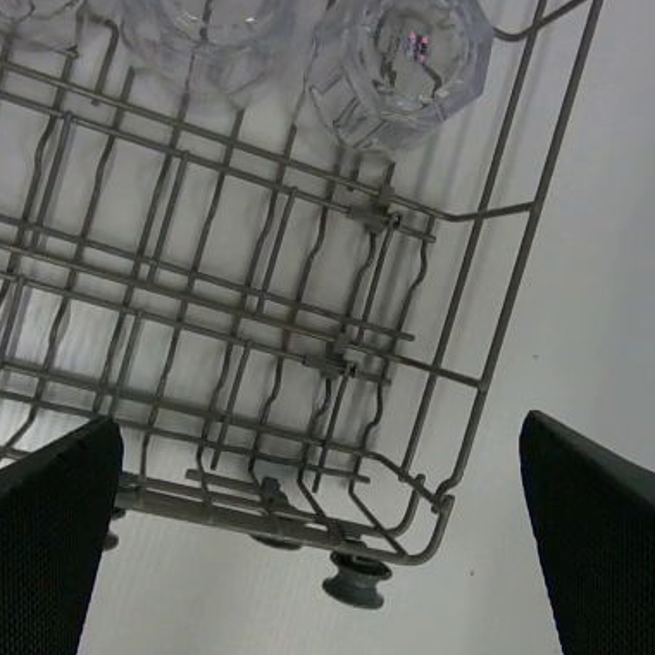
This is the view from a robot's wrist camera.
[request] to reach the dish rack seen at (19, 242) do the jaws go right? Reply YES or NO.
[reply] NO
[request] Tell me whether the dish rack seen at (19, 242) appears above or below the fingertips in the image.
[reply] Above.
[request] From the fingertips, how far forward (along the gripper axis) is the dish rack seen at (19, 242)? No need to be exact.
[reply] Approximately 17 cm.
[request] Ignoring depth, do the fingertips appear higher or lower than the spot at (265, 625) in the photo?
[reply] Higher.
